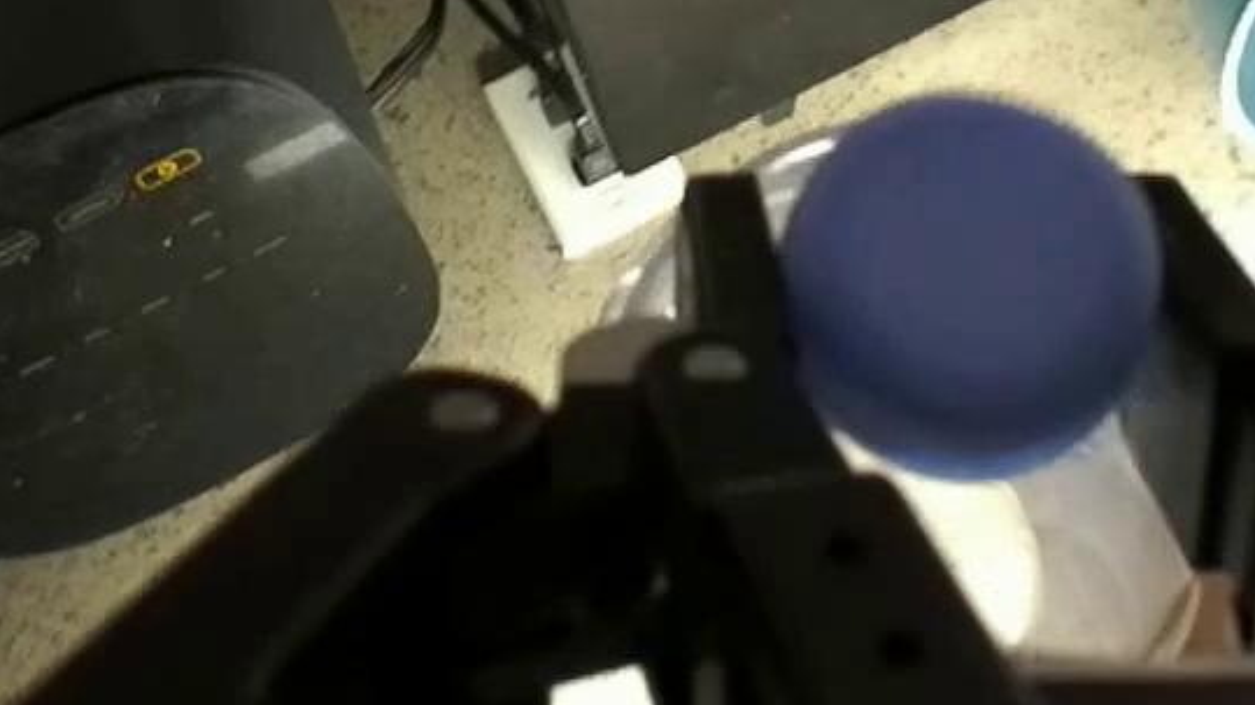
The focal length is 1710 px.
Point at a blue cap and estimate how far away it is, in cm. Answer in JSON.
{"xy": [972, 259], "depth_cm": 14.2}
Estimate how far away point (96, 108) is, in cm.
57.9
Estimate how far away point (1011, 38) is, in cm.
85.8
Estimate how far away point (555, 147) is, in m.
0.866
